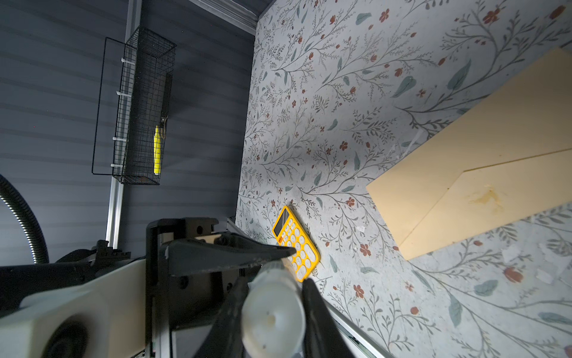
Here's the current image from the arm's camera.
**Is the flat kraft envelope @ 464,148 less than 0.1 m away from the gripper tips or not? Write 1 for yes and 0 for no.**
0

